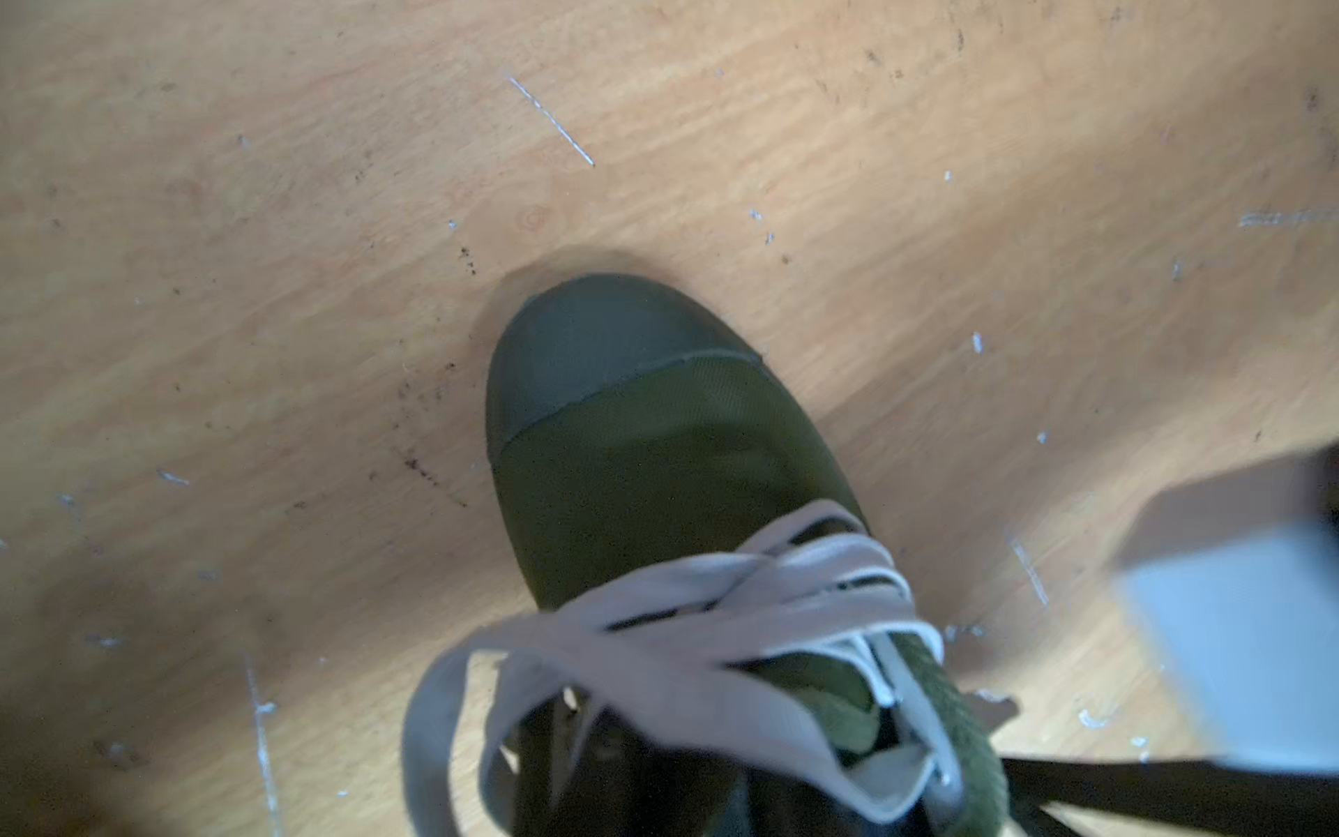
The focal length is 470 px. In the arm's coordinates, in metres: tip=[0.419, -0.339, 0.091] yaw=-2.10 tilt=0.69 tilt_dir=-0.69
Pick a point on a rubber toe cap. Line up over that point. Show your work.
Rubber toe cap: pixel (600, 348)
Going straight down, the gripper lands at: (653, 619)
Offset right in the image ≈ -0.020 m
Offset up in the image ≈ 0.086 m
Image right, in the arm's axes = (cos(yaw), sin(yaw)) = (cos(-2.10), sin(-2.10)) = (-0.505, -0.863)
Image up, in the arm's axes = (-sin(yaw), cos(yaw)) = (0.863, -0.505)
Move = offset right × image right + offset up × image up = -0.020 × (-0.505, -0.863) + 0.086 × (0.863, -0.505) = (0.084, -0.026) m
Goal = tip + move = (0.419, -0.339) + (0.084, -0.026) = (0.503, -0.365) m
Distance to move = √(0.084² + (-0.026)²) = 0.088 m
Lined up before the move (within 0.02 m)? 0.088 ≥ 0.02, so no
